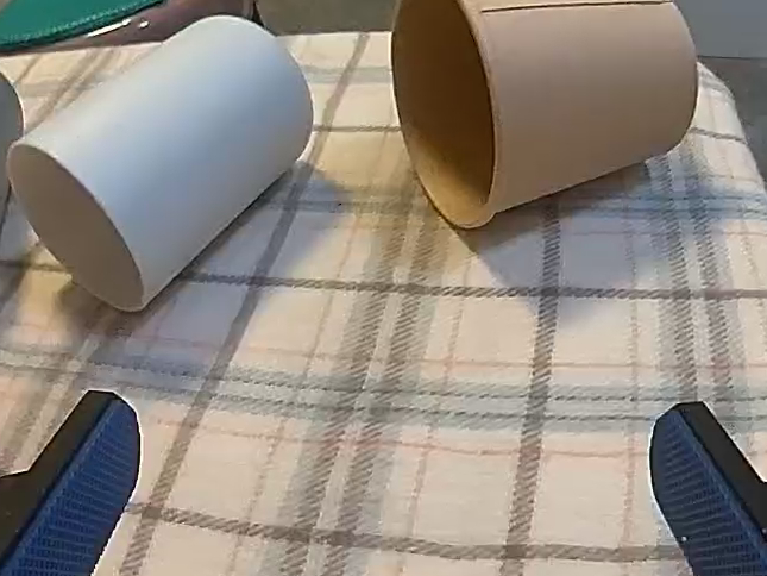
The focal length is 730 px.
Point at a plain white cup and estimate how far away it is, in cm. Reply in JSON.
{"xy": [150, 163], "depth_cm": 22.0}
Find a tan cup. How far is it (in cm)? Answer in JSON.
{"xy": [527, 83], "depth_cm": 21.6}
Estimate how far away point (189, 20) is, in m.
0.601
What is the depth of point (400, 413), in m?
0.208
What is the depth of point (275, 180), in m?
0.283
